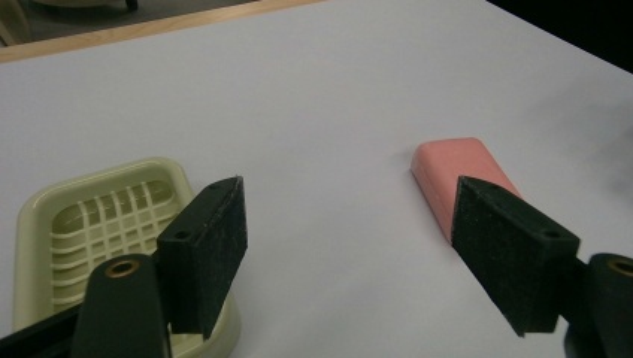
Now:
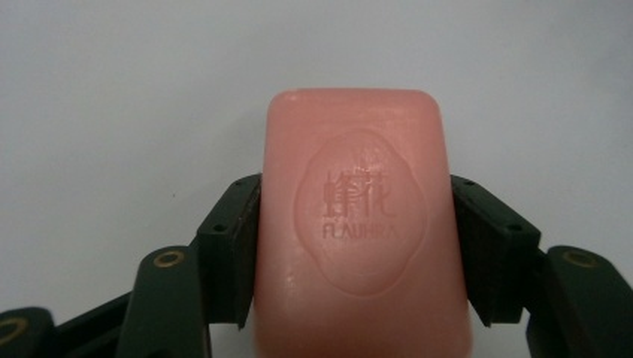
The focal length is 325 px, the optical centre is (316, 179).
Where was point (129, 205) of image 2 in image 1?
[343, 169]
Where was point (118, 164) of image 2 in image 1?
[336, 153]
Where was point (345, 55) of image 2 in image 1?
[442, 127]
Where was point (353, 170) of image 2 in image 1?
[464, 159]
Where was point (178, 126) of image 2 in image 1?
[363, 142]
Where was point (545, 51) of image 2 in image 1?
[542, 142]
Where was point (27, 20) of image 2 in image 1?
[284, 86]
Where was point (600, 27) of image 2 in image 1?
[569, 137]
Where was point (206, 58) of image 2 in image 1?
[374, 117]
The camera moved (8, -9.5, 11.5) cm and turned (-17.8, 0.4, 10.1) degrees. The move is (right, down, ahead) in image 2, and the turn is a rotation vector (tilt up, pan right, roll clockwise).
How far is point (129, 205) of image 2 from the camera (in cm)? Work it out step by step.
Match in image 1: (343, 169)
Lens distortion: small
Corrected for the turn = (343, 169) rotated by (17.8, -0.4, -10.1) degrees = (331, 59)
Parallax in x = 331 - 129 = 202 px
Pixels from centre = 331 - 316 = 15 px
Depth = (focal length * move right - pixels from centre * move ahead) / parallax = (325 * 8 - 15 * 11.5) / 202 = (2600 - 172.5) / 202 = 2427.5 / 202 = 12.0 cm
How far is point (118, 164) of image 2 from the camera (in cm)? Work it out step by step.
Match in image 1: (336, 153)
Lens distortion: small
Corrected for the turn = (336, 153) rotated by (17.8, -0.4, -10.1) degrees = (321, 43)
Parallax in x = 321 - 118 = 203 px
Pixels from centre = 321 - 316 = 5 px
Depth = (focal length * move right - pixels from centre * move ahead) / parallax = (325 * 8 - 5 * 11.5) / 203 = (2600 - 57.5) / 203 = 2542.5 / 203 = 12.5 cm
